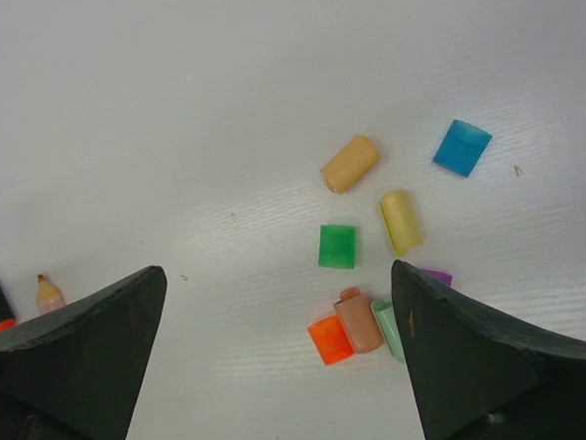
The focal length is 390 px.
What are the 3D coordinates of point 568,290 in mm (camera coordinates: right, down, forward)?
(177, 45, 250)

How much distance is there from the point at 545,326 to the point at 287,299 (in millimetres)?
179

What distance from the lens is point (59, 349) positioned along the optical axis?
81 millimetres

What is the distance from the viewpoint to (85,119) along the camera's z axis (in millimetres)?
366

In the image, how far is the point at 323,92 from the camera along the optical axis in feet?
0.97

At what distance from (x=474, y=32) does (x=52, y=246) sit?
0.41m

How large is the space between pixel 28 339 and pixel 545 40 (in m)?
0.31

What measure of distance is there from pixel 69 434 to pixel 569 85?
307mm

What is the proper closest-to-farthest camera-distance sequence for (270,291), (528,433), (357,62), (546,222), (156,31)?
1. (528,433)
2. (546,222)
3. (357,62)
4. (270,291)
5. (156,31)

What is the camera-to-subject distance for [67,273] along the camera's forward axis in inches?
14.83

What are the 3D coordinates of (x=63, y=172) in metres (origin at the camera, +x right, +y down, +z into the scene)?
(-0.222, -0.046, 0.375)

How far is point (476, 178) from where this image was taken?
26.5 centimetres

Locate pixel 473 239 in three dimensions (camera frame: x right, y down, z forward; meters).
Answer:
(0.123, 0.014, 0.266)

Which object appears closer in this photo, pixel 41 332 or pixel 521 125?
pixel 41 332

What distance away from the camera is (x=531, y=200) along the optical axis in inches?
10.04

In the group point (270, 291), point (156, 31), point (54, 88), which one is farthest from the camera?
point (54, 88)

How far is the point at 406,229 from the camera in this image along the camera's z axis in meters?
0.26

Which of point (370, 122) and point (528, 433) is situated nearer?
point (528, 433)

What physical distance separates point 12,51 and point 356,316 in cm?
42.2

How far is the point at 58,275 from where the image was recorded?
1.248 feet

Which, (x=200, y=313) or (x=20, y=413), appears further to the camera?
(x=200, y=313)

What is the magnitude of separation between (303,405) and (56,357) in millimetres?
262

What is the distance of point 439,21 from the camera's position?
270 millimetres
